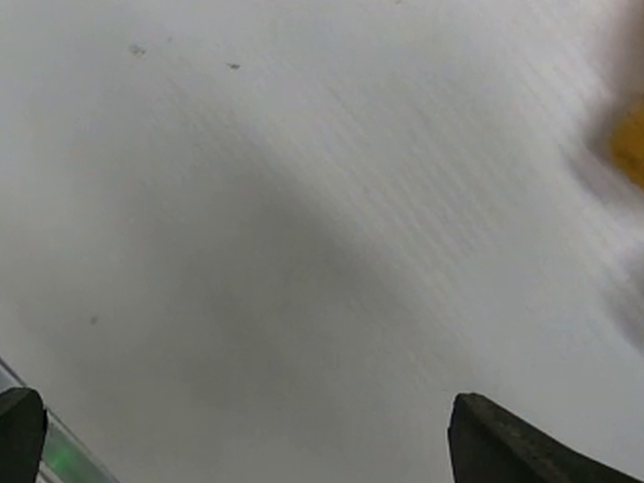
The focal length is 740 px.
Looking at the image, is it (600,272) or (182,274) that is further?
(182,274)

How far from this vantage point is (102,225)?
0.920 feet

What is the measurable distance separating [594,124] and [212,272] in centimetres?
14.1

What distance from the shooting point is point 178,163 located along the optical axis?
271 mm

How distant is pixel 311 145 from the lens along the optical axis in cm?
26.3

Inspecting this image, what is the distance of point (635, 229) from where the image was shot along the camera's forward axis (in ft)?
0.834

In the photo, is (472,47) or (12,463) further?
(472,47)

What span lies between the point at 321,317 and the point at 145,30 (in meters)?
0.120

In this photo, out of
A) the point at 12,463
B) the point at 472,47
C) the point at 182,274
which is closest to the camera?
the point at 12,463

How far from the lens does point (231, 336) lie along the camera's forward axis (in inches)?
11.13

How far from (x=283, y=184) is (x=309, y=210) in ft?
0.043

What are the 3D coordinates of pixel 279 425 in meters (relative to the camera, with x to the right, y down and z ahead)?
(-0.017, 0.074, 0.288)

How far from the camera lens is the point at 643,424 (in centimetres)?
26.7

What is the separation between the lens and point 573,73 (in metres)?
0.247

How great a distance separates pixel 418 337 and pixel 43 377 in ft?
0.514

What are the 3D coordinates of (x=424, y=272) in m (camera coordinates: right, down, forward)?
(0.036, 0.012, 0.267)

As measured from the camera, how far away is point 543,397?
270 mm

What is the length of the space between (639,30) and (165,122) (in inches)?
6.23

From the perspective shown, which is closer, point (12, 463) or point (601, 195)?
point (12, 463)

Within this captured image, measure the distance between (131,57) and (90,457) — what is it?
16.8 centimetres

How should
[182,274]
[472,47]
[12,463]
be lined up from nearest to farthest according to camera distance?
[12,463]
[472,47]
[182,274]

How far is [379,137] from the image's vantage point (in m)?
0.260

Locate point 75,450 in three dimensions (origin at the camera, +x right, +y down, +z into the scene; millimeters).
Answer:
(-108, 91, 308)
